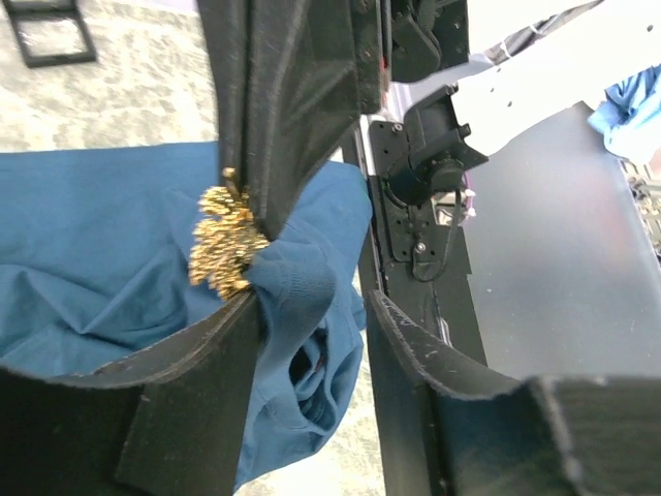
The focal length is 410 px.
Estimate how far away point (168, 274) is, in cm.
39.0
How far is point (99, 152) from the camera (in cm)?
41.6
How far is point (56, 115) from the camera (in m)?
0.417
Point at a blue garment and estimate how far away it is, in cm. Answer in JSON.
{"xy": [97, 222], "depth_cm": 39.1}
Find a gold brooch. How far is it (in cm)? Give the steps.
Position in the image: (228, 238)
Endpoints: (220, 297), (239, 193)
Apparent span = sqrt((239 - 220)^2 + (297 - 193)^2) = 106 px
True span ≈ 3.3 cm
Distance from the camera = focal length * true span / apparent span = 410 * 3.3 / 106 = 12.8 cm
